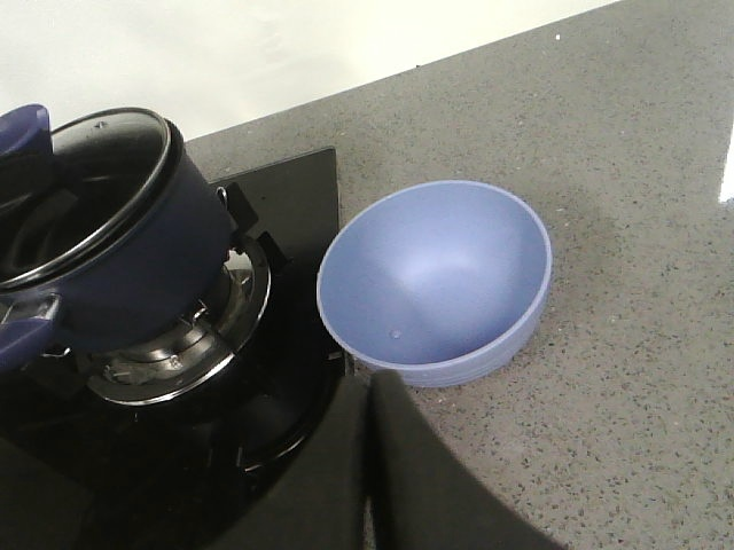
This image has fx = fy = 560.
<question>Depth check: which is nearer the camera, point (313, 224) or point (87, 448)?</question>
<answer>point (87, 448)</answer>
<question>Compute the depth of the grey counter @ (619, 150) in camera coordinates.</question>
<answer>46.3 centimetres</answer>
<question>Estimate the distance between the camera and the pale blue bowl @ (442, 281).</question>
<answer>41.7 centimetres</answer>
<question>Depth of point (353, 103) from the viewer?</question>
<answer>62.4 centimetres</answer>
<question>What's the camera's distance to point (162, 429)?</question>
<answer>41.7 centimetres</answer>
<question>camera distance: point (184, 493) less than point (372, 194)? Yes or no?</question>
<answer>yes</answer>
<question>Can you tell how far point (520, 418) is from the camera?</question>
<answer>34.6 centimetres</answer>
